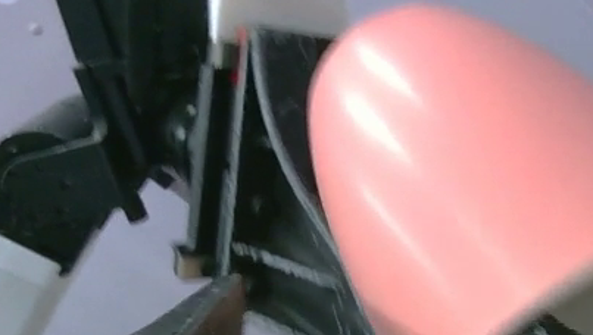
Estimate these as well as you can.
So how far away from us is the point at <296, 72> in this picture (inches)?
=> 8.4 inches
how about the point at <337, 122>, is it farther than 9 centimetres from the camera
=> yes
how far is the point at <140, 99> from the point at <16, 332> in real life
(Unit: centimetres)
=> 14.8 centimetres
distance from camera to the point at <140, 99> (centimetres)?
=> 30.3 centimetres
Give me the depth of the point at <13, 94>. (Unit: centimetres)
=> 60.5 centimetres
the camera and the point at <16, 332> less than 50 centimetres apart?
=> yes
